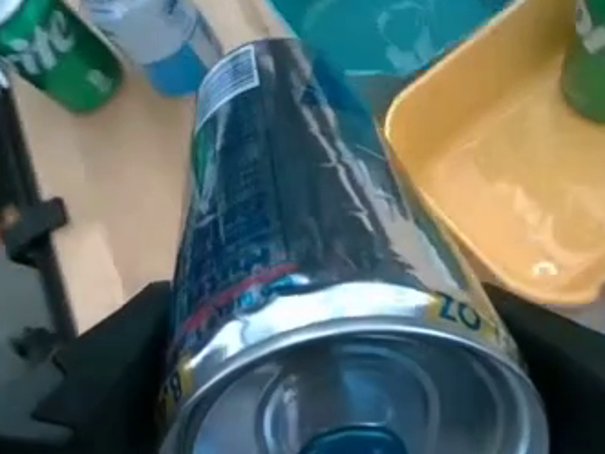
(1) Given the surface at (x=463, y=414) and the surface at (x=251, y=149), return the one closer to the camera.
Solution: surface at (x=463, y=414)
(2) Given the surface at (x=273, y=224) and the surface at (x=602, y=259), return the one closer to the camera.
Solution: surface at (x=273, y=224)
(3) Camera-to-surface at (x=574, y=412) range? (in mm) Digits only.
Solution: 79
